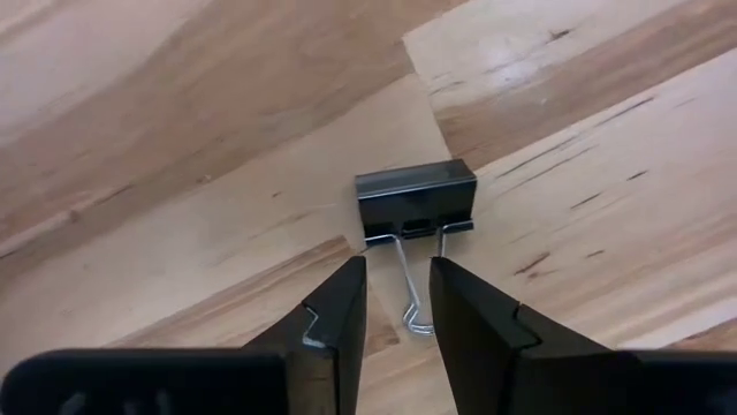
- the point at (678, 281) → the black binder clip seen at (416, 195) length (cm): 9.8
- depth reading for the black binder clip seen at (416, 195) (cm): 10.4
- the point at (624, 34) distance from viewpoint (cm): 10.3
- the point at (678, 281) z distance from camera (cm): 12.5
